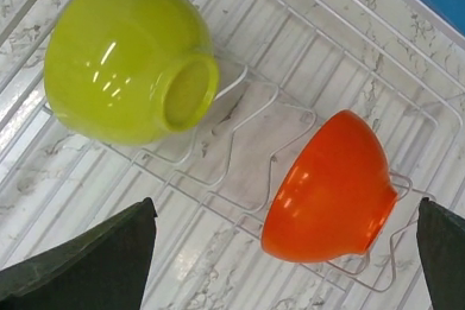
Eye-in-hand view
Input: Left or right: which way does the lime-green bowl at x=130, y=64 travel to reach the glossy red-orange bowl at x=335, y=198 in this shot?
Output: right
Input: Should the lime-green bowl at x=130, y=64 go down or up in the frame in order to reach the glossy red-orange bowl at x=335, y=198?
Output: down
